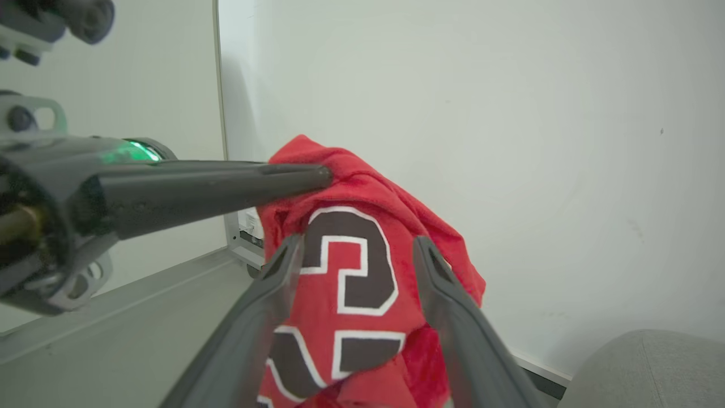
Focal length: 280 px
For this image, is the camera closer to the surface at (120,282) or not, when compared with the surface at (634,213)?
no

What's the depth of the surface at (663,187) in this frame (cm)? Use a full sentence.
The photo places the surface at (663,187) at a depth of 41.9 cm.

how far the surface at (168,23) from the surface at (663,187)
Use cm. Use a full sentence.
The surface at (168,23) and the surface at (663,187) sit about 109.3 cm from each other.

